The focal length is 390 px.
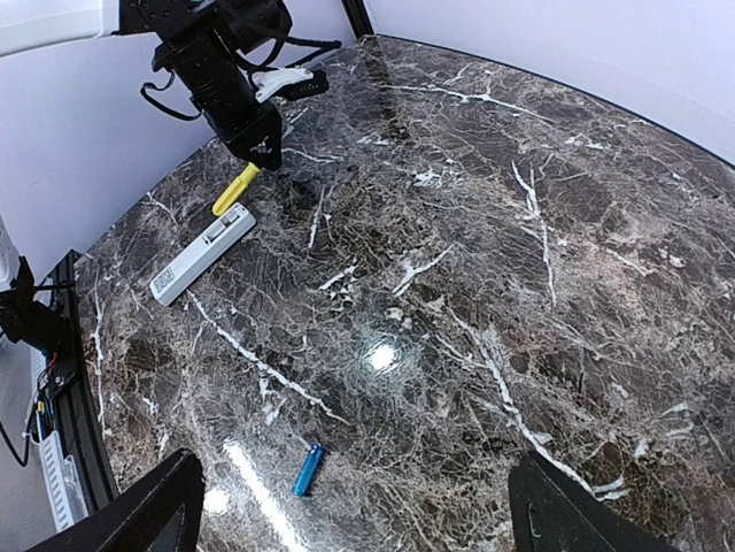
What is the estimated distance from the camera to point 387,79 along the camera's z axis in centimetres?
54.4

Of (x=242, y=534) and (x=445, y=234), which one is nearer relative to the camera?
(x=242, y=534)

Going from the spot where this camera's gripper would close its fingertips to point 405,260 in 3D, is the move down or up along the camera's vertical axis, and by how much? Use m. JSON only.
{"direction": "up", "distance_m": 0.067}

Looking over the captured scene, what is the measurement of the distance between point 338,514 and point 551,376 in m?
0.18

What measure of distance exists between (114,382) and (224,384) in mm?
168

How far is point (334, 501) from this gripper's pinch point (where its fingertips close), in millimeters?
200

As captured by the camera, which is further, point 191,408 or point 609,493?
point 191,408

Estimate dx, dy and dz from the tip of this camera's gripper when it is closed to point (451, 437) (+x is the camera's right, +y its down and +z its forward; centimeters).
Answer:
(6.7, 6.2, 16.5)

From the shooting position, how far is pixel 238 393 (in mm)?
334

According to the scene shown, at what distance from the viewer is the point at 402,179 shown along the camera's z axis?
0.41 metres

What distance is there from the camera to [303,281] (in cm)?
37.9

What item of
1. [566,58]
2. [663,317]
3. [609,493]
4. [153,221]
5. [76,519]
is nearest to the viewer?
[609,493]

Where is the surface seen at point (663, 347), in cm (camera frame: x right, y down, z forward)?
(23.4, 5.4, 23.4)

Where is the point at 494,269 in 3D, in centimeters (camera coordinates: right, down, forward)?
(11.7, -0.6, 32.0)

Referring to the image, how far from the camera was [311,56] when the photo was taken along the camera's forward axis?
2.146 ft

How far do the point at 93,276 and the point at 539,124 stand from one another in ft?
2.17

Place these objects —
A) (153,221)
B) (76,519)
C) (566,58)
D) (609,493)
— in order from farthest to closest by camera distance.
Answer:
(153,221) > (566,58) > (76,519) > (609,493)

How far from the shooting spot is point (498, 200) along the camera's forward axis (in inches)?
14.10

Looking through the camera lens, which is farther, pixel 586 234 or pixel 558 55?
pixel 558 55

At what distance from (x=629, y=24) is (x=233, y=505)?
24.62 inches

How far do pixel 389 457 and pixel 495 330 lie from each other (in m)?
0.12

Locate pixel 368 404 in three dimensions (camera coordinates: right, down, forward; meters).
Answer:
(0.009, 0.098, 0.293)

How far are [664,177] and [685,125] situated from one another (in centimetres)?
10.7

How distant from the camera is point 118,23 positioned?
9.95 inches

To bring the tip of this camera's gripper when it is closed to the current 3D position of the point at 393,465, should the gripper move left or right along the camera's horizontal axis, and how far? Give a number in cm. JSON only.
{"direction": "right", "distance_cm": 2.6}

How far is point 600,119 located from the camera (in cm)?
37.4

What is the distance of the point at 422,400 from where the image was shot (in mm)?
281
